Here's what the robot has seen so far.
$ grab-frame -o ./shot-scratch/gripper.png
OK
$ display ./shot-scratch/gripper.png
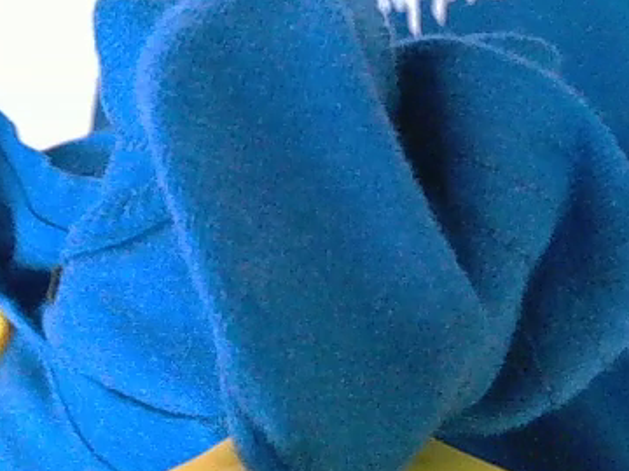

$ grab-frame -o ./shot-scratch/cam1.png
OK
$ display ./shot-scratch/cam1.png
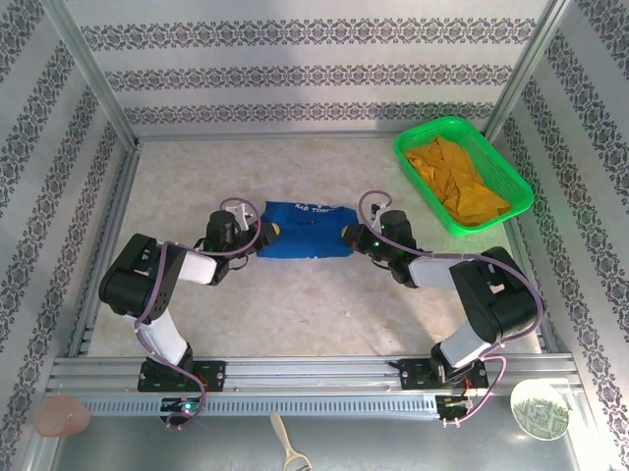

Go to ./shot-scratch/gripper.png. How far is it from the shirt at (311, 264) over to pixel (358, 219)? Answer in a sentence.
That's roughly 0.6 cm.
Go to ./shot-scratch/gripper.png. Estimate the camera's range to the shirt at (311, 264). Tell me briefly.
Estimated at 6.1 cm.
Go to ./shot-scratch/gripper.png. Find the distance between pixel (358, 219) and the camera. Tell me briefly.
Roughly 6.2 cm from the viewpoint.
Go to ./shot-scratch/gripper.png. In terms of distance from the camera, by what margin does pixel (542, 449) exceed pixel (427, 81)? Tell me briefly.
Approximately 3.0 cm.
